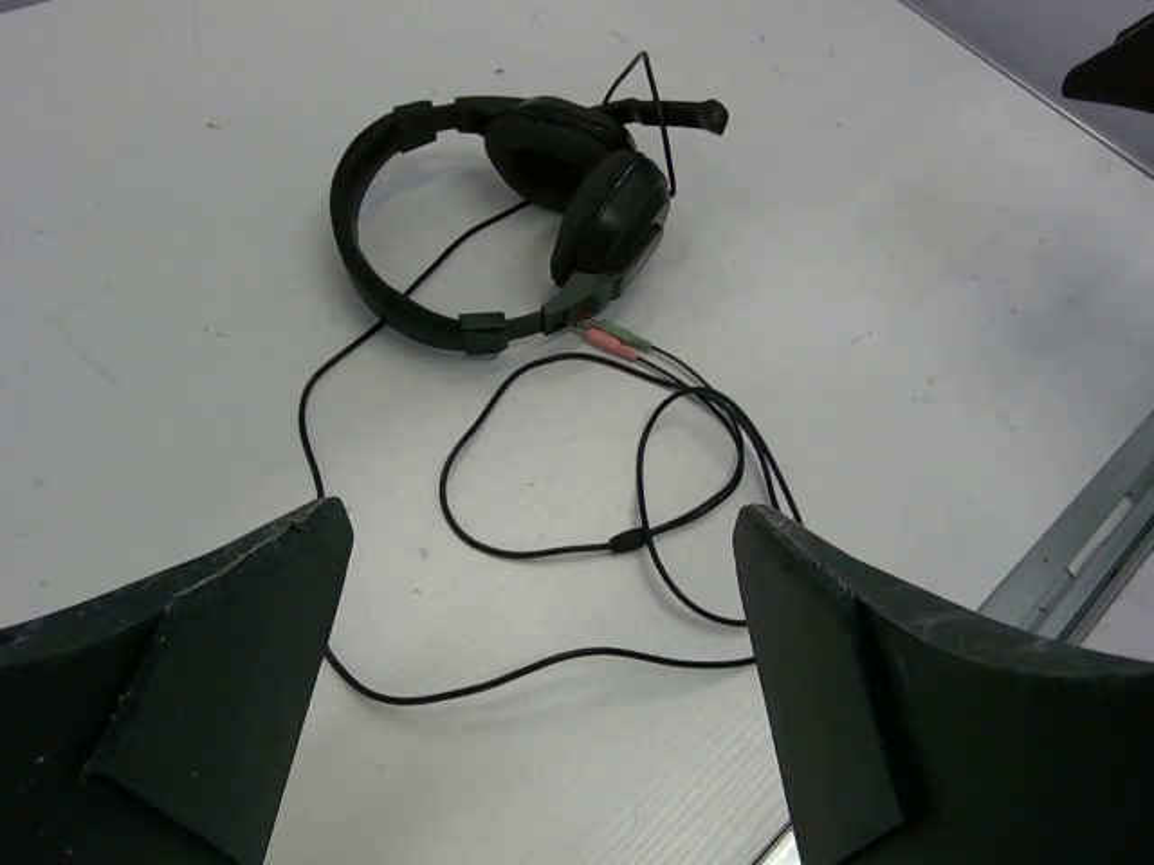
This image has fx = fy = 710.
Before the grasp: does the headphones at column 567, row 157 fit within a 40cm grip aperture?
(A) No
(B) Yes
(B)
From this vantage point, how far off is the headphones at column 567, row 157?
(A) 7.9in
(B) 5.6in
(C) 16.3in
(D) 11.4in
(C)
